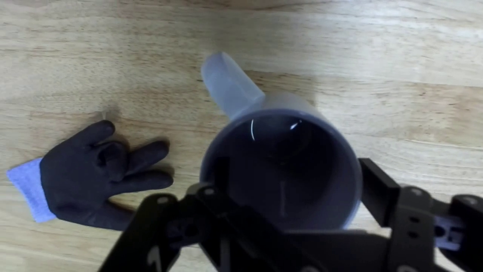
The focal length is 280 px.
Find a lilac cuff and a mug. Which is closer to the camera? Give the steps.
Lilac cuff: at (32, 187), depth ~ 31.4 cm
Mug: at (286, 151), depth ~ 25.5 cm
Depths: 25.5 < 31.4
Closer to the camera: mug
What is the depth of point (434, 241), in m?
0.08
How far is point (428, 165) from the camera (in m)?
0.26
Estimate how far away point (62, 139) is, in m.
0.30
